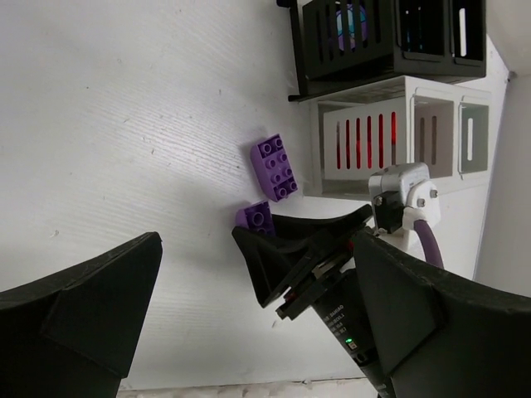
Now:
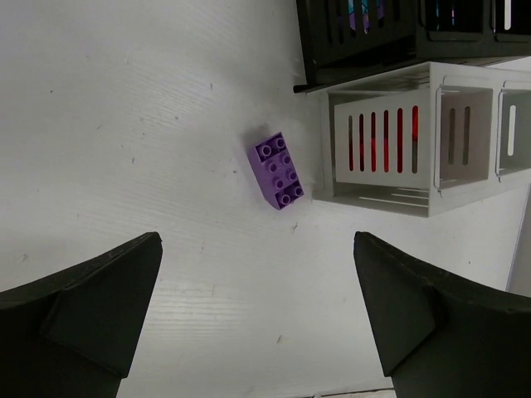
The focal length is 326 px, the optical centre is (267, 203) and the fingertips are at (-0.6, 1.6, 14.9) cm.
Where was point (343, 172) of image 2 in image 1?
[331, 170]
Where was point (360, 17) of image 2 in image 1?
[347, 39]
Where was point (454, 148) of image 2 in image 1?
[424, 150]
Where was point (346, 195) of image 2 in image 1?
[333, 192]
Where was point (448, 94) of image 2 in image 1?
[418, 105]
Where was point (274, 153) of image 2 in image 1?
[273, 151]
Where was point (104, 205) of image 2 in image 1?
[126, 190]
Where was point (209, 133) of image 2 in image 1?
[217, 131]
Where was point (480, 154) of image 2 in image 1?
[446, 155]
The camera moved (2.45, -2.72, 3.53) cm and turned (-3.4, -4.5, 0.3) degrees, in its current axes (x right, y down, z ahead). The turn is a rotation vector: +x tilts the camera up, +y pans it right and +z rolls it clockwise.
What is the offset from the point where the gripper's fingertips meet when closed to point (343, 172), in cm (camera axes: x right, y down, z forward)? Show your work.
Match in image 1: (331, 170)
Lens distortion: small
Without the rotation = (331, 170) rotated by (3.4, 4.5, -0.3) degrees = (358, 149)
Shift in y = 149 - 172 = -23 px
Pixels from centre = 149 - 203 = -54 px
Depth = (focal length * move down - pixels from centre * move ahead) / shift = (326 * (-2.72) - (-54) * 3.53) / (-23) = (-886.72 - (-190.62)) / (-23) = -696.1 / (-23) = 30.3 cm
Right of the camera = (x - centre x) * depth / focal length = (343 - 267) * 30.3 / 326 = 7.1 cm
Down from the camera = (y - centre y) * depth / focal length = (172 - 203) * 30.3 / 326 = -2.9 cm
Offset = (right, down, depth) - fingertips = (7.1, -2.9, 30.3) - (-0.6, 1.6, 14.9) = (7.7, -4.5, 15.4) cm
Between the fingers? no
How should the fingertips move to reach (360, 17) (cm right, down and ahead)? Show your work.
Match in image 1: (347, 39)
Lens distortion: small
Without the rotation = (347, 39) rotated by (3.4, 4.5, -0.3) degrees = (377, 9)
Shift in x = 377 - 360 = 17 px
Pixels from centre = 377 - 267 = 110 px
Depth = (focal length * move right - pixels from centre * move ahead) / shift = (326 * 2.45 - 110 * 3.53) / 17 = (798.7 - 388.3) / 17 = 410.4 / 17 = 24.1 cm
Right of the camera ≈ 7.0 cm
Down from the camera ≈ -13.9 cm
Offset = (right, down, depth) - fingertips = (7.0, -13.9, 24.1) - (-0.6, 1.6, 14.9) = (7.6, -15.5, 9.2) cm
Between the fingers? no
